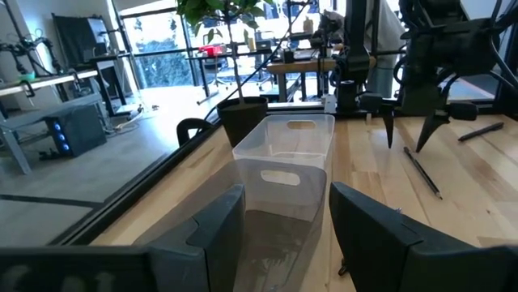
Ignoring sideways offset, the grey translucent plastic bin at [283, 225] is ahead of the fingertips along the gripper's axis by 203mm.
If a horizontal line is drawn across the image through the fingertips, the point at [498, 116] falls above it.
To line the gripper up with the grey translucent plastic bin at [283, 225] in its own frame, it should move 19mm right and 165mm down.
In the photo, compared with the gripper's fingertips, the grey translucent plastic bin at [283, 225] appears lower.
